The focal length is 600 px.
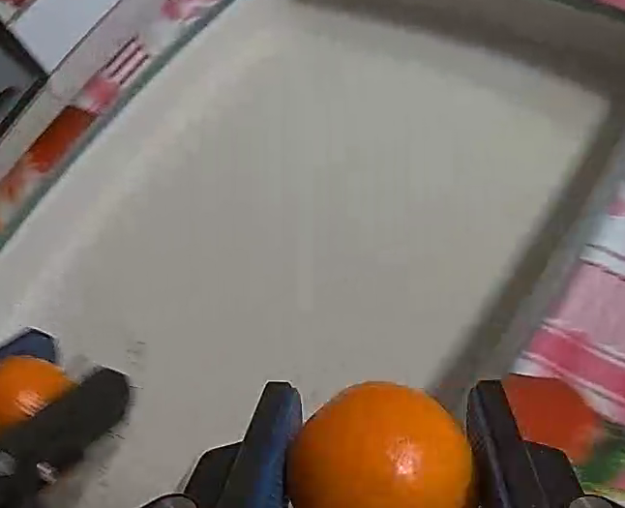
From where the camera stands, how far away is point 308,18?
0.974ft

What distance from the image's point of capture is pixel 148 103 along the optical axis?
272mm

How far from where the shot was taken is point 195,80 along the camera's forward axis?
0.937 feet

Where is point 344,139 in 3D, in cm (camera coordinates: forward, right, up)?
(24.3, 1.3, 4.7)

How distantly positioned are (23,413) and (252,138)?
0.16 m

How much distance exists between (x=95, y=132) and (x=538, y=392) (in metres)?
0.21

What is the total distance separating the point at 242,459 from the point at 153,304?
0.496 feet

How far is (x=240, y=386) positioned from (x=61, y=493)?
88 mm

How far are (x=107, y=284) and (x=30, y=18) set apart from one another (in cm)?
134.5

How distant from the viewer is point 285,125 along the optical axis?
0.26 m

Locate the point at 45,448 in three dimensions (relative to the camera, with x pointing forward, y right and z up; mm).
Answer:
(134, -68, -48)

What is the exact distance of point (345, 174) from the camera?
23.3cm

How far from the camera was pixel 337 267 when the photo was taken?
0.21m

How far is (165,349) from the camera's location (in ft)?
0.72

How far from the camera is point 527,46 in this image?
22.8 cm

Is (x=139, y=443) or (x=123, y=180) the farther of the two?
(x=123, y=180)

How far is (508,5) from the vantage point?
22.3 centimetres

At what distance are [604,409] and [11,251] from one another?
24.6 cm

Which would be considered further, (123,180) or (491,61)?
(123,180)

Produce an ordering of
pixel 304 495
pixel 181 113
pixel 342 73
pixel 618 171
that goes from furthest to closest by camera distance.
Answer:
pixel 181 113, pixel 342 73, pixel 618 171, pixel 304 495

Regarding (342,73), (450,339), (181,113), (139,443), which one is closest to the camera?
(450,339)

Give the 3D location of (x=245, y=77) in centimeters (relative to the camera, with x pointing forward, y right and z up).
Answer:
(28.8, -3.5, 8.7)

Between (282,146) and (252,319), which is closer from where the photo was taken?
(252,319)
